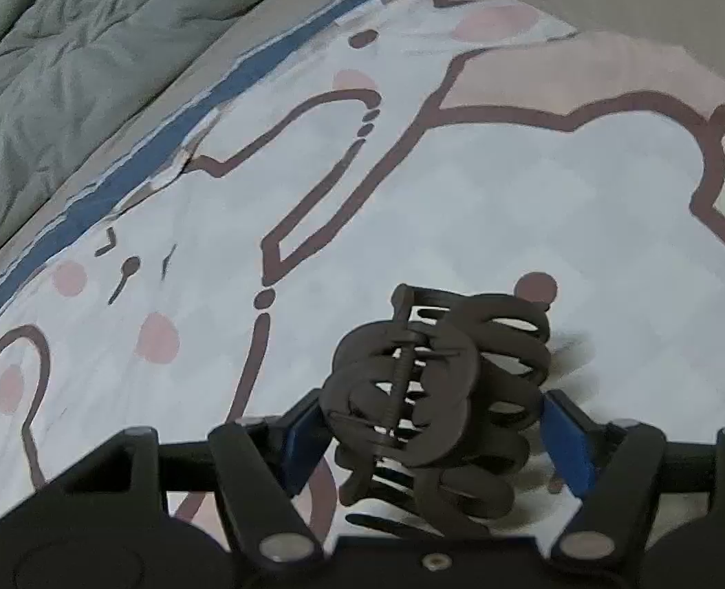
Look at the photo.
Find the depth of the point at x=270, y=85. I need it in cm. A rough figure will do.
37cm

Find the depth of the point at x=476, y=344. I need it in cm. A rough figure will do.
14cm

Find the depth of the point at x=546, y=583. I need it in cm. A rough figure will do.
5cm

